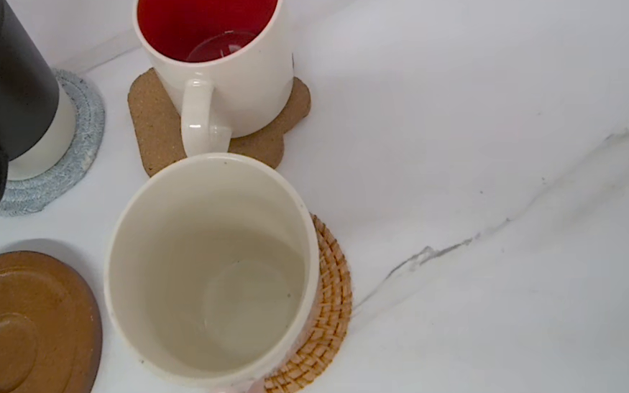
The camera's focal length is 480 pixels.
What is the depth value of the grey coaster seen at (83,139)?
roughly 31.4 cm
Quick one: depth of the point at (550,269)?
roughly 28.5 cm
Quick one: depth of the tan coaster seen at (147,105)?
roughly 32.2 cm
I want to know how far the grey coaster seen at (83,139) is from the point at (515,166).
roughly 27.9 cm
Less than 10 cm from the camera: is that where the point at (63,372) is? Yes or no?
no
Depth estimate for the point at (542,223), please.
roughly 29.4 cm
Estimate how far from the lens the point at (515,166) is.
roughly 30.7 cm
